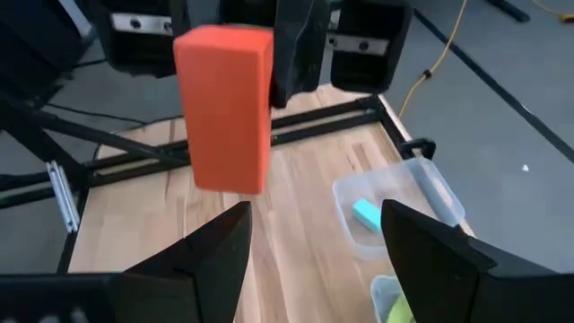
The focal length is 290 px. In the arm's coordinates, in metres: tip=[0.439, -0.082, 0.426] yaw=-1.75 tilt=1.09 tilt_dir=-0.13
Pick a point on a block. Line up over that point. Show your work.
Block: at (224, 107)
Where the gripper would land: below the picture
Error right in the picture ≈ -0.036 m
Error up in the picture ≈ 0.037 m
Picture right, in the arm's axes = (cos(yaw), sin(yaw)) = (cos(-1.75), sin(-1.75)) = (-0.178, -0.984)
Picture up, in the arm's axes = (-sin(yaw), cos(yaw)) = (0.984, -0.178)
Move = error right * picture right + error up * picture up = -0.036 * (-0.178, -0.984) + 0.037 * (0.984, -0.178) = (0.043, 0.029) m
Goal = tip + move = (0.439, -0.082) + (0.043, 0.029) = (0.482, -0.053) m
Length of the move = sqrt(0.043^2 + 0.029^2) = 0.052 m
Already lined up (within 0.02 m)? 0.052 >= 0.02, so no
